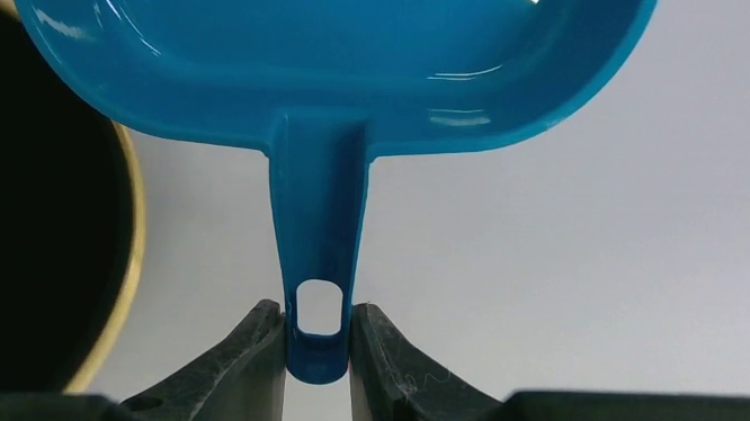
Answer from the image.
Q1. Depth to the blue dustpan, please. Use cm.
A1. I'd say 11.2 centimetres.

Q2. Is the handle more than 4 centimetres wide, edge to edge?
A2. No

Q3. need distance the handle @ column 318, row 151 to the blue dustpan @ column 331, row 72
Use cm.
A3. My estimate is 2.1 centimetres.

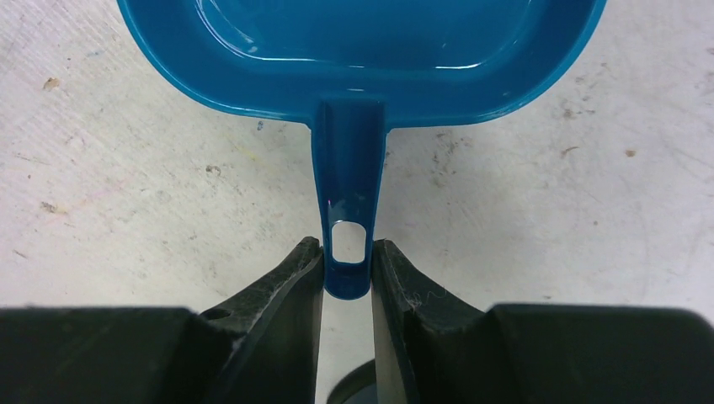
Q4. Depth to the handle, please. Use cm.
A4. I'd say 10.6 centimetres.

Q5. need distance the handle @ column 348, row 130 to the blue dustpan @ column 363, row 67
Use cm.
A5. My estimate is 2.3 centimetres.

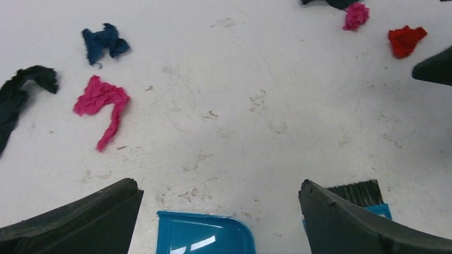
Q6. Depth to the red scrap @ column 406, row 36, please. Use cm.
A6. I'd say 39.9 centimetres.

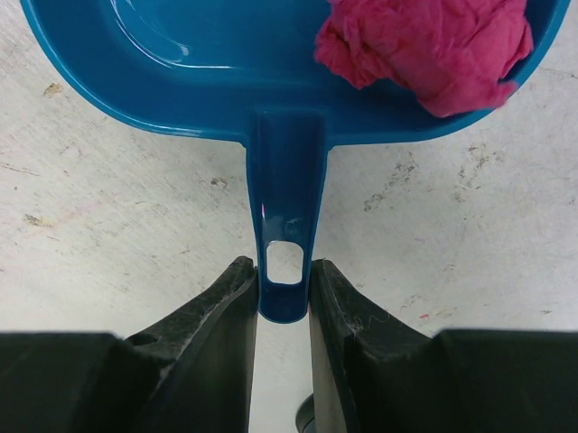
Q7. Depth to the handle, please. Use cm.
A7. I'd say 10.7 centimetres.

